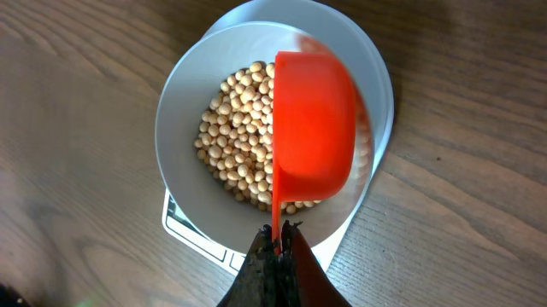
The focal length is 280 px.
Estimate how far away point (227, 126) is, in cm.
17.7
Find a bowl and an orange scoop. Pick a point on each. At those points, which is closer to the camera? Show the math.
Bowl: pixel (248, 43), depth ≈ 14.5 cm
Orange scoop: pixel (314, 89), depth ≈ 9.0 cm
Depths: 9.0 < 14.5
Answer: orange scoop
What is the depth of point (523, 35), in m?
0.158
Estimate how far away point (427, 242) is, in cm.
19.3
